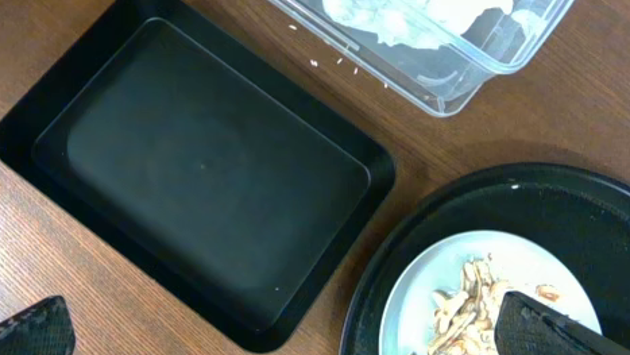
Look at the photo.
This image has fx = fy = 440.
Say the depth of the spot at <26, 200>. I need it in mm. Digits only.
344
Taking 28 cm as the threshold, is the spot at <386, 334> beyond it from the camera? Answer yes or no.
yes
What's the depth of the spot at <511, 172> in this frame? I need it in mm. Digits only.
396
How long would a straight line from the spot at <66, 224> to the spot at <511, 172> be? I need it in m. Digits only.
0.381
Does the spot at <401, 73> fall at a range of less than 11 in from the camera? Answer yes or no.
no
